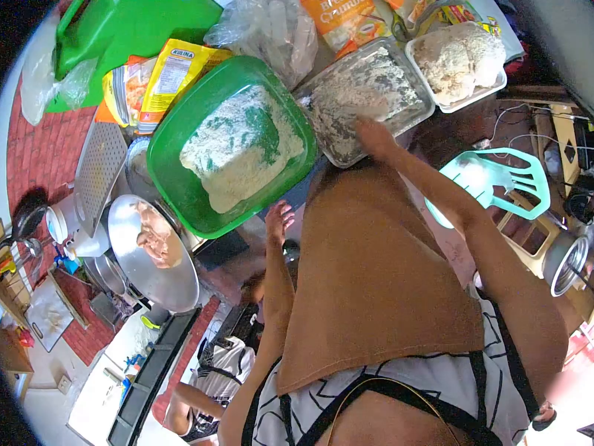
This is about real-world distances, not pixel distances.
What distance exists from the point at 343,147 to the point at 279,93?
306 millimetres

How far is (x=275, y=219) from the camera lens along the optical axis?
0.67 m

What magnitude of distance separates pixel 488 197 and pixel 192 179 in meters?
1.35

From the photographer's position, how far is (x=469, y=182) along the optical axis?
87.2cm

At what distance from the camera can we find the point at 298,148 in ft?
1.71

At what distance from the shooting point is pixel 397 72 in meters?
0.49

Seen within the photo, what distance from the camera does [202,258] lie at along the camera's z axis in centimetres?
182.3

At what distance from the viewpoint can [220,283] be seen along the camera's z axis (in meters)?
1.93

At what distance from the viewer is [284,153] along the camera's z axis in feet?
1.75

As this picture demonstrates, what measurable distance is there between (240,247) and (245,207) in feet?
4.22

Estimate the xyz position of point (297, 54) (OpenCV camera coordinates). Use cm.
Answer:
(-1.1, -37.0, 40.3)

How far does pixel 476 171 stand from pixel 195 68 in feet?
3.78

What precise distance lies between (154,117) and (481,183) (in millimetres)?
1325

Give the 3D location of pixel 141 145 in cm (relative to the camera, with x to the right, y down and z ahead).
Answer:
(-49.5, -24.1, 56.1)

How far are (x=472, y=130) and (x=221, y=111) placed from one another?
1.42m

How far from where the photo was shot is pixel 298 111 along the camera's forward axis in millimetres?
384

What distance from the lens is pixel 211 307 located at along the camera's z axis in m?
1.84

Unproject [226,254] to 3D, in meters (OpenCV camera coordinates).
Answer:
(-0.584, 0.252, 1.795)
